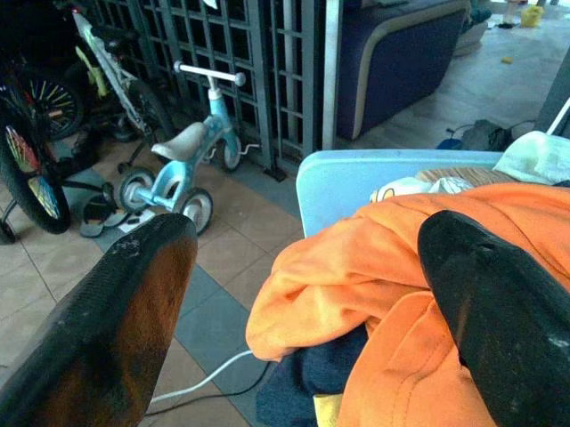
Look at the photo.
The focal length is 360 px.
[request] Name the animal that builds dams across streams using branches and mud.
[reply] The beaver
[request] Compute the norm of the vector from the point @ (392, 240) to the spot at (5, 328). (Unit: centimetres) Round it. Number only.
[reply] 111
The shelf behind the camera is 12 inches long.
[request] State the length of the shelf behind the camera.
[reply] The shelf behind the camera is 12 inches long.
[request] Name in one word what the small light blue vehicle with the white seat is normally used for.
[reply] Riding
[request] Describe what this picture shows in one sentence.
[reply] Two dark gripper fingers are in front of a pile of clothes with an orange garment on top, with bikes on a tiled floor and a metal gate behind.
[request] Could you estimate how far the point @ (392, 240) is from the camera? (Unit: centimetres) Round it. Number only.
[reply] 19
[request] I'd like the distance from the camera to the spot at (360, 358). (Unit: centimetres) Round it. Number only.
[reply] 16
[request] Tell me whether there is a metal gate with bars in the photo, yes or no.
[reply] Yes, there is a metal gate with bars.
